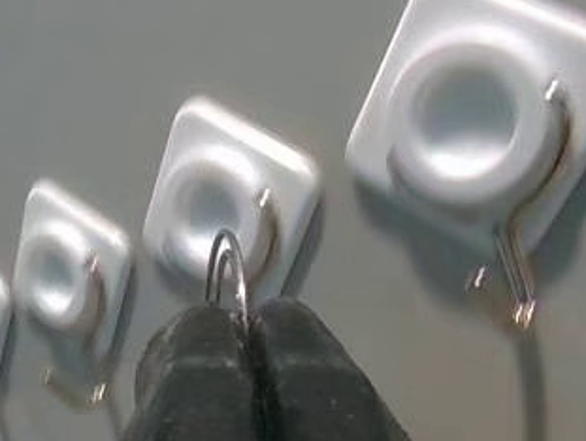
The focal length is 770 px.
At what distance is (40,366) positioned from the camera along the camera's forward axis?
9.21 inches

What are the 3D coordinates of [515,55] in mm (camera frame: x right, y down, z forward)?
(36, -27, 136)

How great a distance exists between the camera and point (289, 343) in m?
0.084

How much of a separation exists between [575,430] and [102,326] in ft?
0.404

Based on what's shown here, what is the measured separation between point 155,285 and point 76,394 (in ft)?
0.184

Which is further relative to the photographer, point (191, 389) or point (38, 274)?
point (38, 274)

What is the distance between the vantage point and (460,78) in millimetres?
141

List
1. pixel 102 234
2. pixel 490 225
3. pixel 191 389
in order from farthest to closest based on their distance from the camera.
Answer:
pixel 102 234, pixel 490 225, pixel 191 389

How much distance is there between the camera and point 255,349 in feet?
0.283

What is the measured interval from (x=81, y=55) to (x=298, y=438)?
0.153 metres

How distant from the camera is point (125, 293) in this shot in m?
0.205

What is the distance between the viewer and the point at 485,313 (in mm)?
154

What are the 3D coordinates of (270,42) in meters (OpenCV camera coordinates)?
(-0.005, -0.038, 0.168)

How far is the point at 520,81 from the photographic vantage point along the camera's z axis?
13.5 cm

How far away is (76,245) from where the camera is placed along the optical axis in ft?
0.657

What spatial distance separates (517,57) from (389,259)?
1.89 inches

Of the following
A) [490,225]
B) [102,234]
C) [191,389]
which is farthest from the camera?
[102,234]

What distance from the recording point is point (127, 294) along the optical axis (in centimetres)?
20.6

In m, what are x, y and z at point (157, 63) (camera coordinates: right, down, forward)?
(-0.033, -0.038, 0.184)

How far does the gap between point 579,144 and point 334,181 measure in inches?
1.91

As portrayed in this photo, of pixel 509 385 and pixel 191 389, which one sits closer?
pixel 191 389

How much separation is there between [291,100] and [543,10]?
0.173ft
